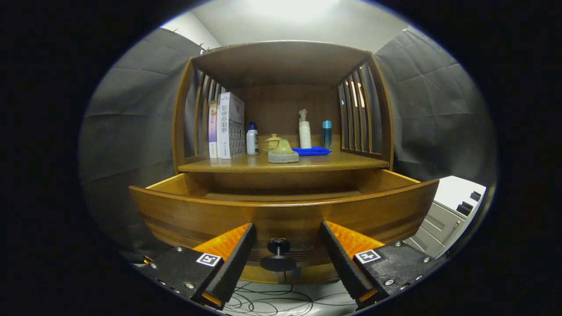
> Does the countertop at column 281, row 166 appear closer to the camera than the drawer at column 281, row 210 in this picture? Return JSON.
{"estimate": false}
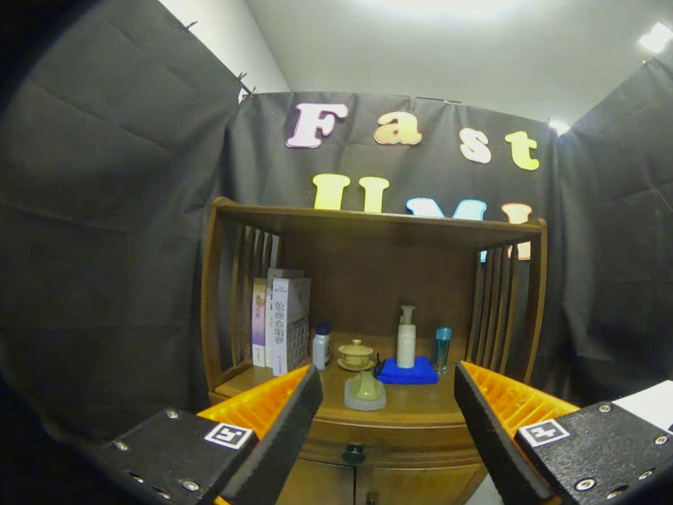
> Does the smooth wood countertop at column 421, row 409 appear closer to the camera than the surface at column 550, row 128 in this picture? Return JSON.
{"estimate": true}
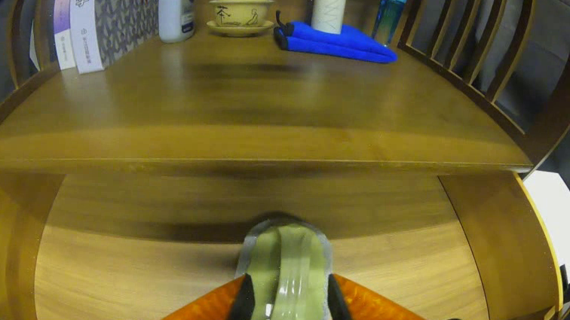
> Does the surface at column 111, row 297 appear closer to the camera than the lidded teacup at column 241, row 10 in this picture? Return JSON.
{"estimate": true}
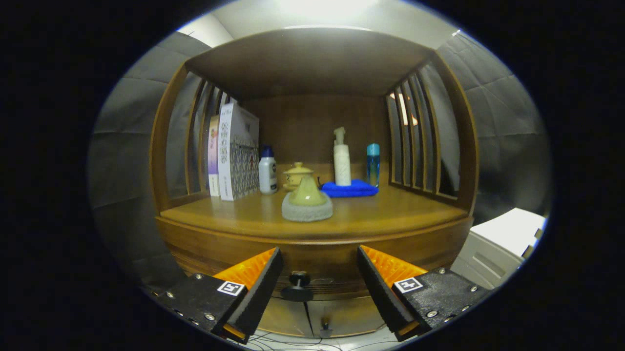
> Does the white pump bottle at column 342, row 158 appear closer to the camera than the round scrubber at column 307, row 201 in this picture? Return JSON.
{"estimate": false}
